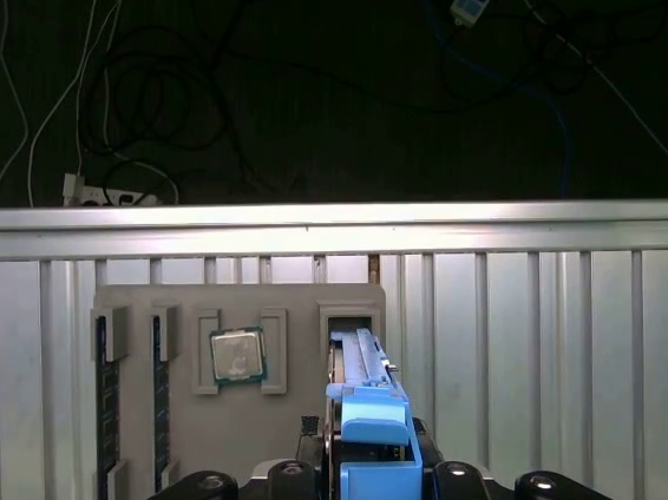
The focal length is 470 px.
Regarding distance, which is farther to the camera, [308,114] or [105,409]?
[308,114]

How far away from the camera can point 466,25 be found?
1.195 m

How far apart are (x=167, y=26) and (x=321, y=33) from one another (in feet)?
1.280

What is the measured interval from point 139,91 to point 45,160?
0.295 metres

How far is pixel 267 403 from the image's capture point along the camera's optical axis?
33.1cm

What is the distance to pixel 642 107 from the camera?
3.962ft

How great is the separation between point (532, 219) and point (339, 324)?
0.164m

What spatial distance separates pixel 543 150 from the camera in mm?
1203

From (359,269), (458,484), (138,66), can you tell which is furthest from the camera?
(138,66)

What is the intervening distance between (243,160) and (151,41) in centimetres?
38.1

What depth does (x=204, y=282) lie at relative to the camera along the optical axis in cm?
33.9

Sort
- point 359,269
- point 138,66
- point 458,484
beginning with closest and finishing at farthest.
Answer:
point 458,484 → point 359,269 → point 138,66

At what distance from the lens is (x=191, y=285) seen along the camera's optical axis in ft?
1.094

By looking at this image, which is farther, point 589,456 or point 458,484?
point 589,456

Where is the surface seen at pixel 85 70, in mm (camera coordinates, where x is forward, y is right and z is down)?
(1180, -627, -454)

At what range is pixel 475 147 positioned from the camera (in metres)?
1.198

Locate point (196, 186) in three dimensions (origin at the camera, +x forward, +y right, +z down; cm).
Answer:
(117.8, -34.5, -15.8)

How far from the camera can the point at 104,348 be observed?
0.311m

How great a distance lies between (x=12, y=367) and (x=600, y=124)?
4.385ft

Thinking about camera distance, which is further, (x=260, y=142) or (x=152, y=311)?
(x=260, y=142)

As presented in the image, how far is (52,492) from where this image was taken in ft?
1.109

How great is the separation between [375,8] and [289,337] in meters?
1.102

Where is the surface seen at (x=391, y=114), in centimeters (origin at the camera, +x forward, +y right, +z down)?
(119.1, 14.6, -34.4)
